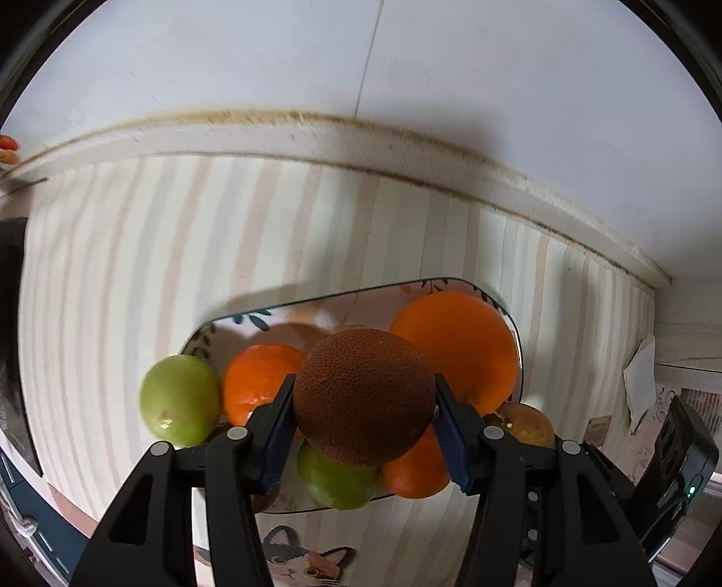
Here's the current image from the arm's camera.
Query: I need to know which of the surface at (412, 271) and the surface at (192, 372) is farther from the camera.
Result: The surface at (412, 271).
Query: I'm wondering how far the surface at (412, 271) is from the surface at (362, 483). Report lengths in mm.
Result: 156 millimetres.
Query: Estimate the distance that separates the surface at (297, 141) and the surface at (174, 143). Report lengths in mm.
Result: 113 millimetres.
Query: What's the distance to the surface at (174, 143) from the camera position? Report lengths in mm.
Result: 164 millimetres.
Query: I want to know how far the surface at (418, 533) is from the camera. Report lengths in mm.
Result: 208 millimetres.
Query: Work out how far the surface at (297, 141) is from the camera's viewpoint. Report lengths in mm.
Result: 174 millimetres.
